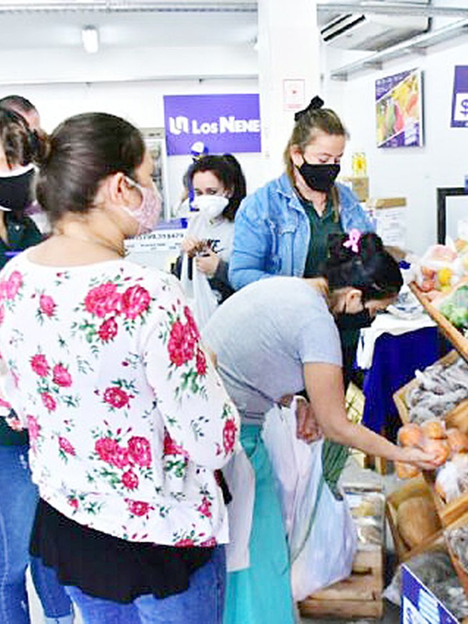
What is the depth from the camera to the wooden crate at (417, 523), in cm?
287.3
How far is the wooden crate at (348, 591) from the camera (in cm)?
250.8
